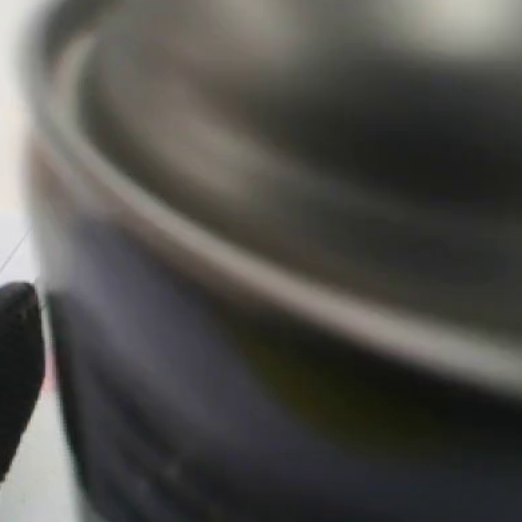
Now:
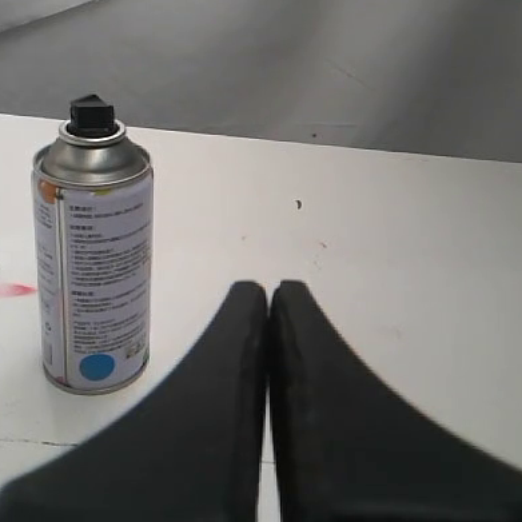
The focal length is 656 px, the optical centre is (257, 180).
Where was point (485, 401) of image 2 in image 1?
out of view
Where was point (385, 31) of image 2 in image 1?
out of view
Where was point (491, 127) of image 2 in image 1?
out of view
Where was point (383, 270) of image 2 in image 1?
out of view
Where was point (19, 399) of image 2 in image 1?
out of view
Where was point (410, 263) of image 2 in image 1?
out of view
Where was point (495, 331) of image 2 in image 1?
out of view
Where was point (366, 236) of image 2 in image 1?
out of view
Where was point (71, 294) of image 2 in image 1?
out of view
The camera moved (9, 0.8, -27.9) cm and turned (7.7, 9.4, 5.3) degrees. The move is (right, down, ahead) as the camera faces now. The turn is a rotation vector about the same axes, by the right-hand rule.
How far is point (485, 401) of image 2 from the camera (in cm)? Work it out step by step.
Match in image 1: out of view, so can't triangulate
Depth by eye ≈ 39.7 cm
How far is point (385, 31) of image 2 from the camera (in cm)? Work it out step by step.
Match in image 1: out of view, so can't triangulate
Depth by eye ≈ 96.0 cm
